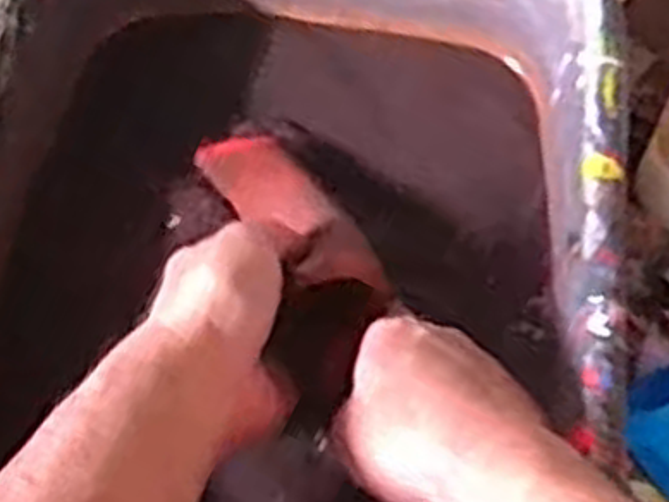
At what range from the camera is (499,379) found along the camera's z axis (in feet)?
1.765

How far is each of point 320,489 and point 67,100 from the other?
28.5 centimetres

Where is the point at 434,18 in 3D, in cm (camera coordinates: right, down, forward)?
(5.8, -13.5, 71.4)

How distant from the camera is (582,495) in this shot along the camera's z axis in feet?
1.398

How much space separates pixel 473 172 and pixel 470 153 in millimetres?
13

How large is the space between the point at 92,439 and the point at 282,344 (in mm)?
130

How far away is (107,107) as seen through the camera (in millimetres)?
728

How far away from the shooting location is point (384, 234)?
2.137 ft

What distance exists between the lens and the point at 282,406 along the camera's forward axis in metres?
0.546

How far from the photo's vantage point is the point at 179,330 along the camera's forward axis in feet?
1.655

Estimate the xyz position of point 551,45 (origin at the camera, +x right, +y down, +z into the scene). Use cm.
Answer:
(11.5, -10.9, 65.7)

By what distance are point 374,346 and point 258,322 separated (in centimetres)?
5.3

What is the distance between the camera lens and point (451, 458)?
460 millimetres

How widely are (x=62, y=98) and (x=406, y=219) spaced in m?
0.214

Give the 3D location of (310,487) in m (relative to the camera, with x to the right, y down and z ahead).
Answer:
(-0.012, 0.113, 0.567)

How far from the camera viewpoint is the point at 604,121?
59.1cm

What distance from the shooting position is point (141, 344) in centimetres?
49.7
